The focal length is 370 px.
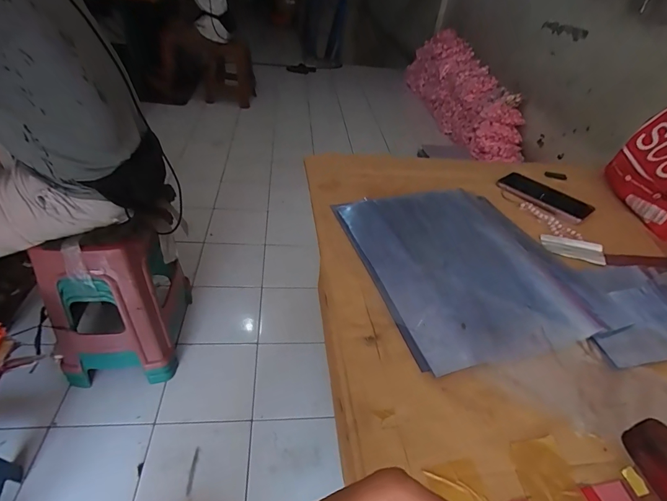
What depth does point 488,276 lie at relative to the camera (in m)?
0.49

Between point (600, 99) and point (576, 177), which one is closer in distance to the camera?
point (576, 177)

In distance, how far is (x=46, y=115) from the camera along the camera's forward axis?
2.537 ft

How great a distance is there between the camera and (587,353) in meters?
0.42

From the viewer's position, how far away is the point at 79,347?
1.10 meters

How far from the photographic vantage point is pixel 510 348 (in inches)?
15.78

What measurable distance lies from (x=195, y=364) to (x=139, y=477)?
37.0 cm

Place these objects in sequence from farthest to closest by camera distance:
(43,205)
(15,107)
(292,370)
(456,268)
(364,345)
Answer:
1. (292,370)
2. (43,205)
3. (15,107)
4. (456,268)
5. (364,345)

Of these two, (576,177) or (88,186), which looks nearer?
(576,177)

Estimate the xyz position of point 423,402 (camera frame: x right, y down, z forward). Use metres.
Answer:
(0.086, 0.145, 0.354)

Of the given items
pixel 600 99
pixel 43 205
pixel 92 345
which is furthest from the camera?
pixel 600 99

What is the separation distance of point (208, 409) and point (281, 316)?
1.961ft

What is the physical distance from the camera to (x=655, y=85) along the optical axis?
1.74m

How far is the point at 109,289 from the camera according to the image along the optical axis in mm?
994

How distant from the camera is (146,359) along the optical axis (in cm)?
115.0

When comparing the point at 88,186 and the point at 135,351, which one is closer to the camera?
the point at 88,186

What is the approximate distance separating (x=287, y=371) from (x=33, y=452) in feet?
2.47

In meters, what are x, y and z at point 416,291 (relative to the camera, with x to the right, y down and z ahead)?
(0.102, 0.051, 0.456)

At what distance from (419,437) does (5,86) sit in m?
0.93

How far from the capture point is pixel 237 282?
5.311 ft

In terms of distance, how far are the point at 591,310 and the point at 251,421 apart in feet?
3.45

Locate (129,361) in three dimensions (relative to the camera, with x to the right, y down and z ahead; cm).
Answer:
(-62.9, 34.2, 114.4)

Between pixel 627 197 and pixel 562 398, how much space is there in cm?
50.3
